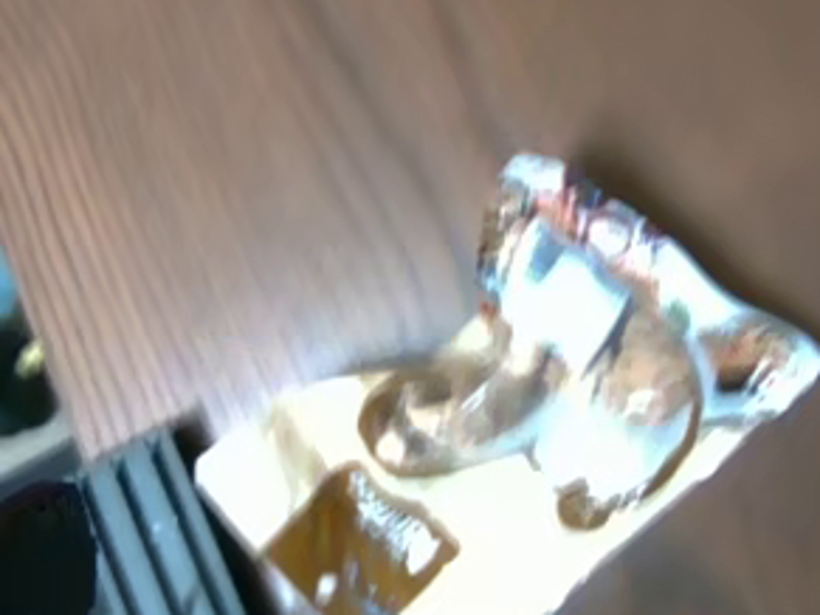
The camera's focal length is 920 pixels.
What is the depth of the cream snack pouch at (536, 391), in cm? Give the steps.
Real size ~ 21.7 cm
Edges: (313, 605), (684, 251)
Apparent size = sqrt((684 - 313)**2 + (605 - 251)**2) = 513 px
Depth = focal length * real size / apparent size = 920 * 21.7 / 513 = 38.9 cm
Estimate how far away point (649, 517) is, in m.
0.388
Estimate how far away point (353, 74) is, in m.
0.437
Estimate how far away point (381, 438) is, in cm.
38.0
